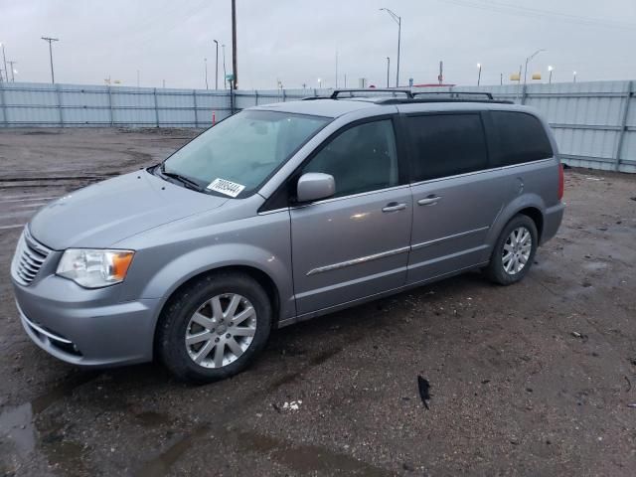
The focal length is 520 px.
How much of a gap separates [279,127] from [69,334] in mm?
2085

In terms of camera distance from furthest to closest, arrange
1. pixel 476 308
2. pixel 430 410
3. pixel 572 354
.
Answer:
1. pixel 476 308
2. pixel 572 354
3. pixel 430 410

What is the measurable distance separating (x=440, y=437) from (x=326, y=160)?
6.36 feet

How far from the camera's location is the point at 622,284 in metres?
5.37

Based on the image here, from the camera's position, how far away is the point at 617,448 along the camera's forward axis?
9.29 feet

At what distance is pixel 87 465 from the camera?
262cm

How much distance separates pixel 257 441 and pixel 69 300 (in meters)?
1.29

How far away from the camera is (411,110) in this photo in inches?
167

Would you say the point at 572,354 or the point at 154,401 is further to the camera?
the point at 572,354

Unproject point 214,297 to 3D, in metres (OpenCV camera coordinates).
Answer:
(-0.64, 0.36, 3.19)

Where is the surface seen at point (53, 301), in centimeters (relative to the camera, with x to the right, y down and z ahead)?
(-148, 35, 291)

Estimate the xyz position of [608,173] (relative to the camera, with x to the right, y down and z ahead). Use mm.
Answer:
(7817, -1750, 13977)

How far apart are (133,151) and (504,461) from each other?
17871mm

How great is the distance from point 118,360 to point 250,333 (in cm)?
83

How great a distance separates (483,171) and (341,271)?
5.90 ft

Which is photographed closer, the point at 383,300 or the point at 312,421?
the point at 312,421

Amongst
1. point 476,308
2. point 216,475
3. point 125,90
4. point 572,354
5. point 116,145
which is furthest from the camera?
point 125,90

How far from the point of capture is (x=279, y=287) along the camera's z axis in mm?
3469

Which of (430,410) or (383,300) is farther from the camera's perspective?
(383,300)

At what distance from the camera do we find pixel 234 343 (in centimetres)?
335

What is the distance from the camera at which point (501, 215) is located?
4.83 m

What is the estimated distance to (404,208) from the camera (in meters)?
4.01

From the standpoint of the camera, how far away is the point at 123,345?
2.96m
